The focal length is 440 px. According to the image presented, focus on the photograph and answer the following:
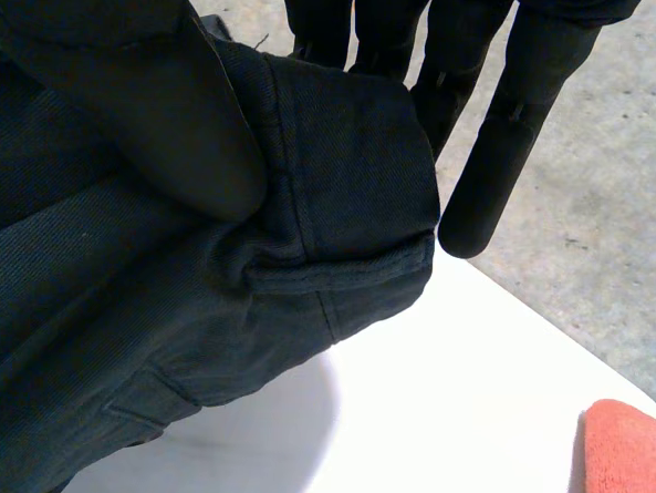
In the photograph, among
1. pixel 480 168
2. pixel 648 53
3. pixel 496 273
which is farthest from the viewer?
pixel 496 273

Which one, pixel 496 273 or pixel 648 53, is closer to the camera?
pixel 648 53

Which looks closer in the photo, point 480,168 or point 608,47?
point 480,168

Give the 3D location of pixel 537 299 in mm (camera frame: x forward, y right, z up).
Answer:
(636, 305, -78)

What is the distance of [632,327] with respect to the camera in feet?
1.926

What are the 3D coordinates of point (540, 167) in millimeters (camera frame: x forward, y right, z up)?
(584, 286, 106)

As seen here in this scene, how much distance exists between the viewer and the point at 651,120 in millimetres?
513

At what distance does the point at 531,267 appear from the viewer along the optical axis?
627 millimetres

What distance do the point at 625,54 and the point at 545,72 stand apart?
20.28 inches

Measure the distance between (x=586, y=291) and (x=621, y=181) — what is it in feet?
0.512

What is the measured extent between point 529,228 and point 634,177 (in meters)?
0.137

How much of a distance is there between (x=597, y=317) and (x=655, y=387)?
119 mm

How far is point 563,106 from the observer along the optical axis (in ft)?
1.807

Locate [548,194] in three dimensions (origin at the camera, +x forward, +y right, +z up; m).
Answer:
(0.589, 0.299, 0.071)

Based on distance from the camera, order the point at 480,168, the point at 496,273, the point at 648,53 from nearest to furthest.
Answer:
the point at 480,168
the point at 648,53
the point at 496,273

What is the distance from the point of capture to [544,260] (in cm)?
61.6

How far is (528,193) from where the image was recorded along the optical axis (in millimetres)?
601

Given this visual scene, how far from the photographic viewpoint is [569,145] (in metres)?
0.560

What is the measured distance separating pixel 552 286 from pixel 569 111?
0.789ft

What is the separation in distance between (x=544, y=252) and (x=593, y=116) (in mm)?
187

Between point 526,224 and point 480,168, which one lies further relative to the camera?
point 526,224

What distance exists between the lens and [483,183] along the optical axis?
13.5cm

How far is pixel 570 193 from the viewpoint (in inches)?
22.68
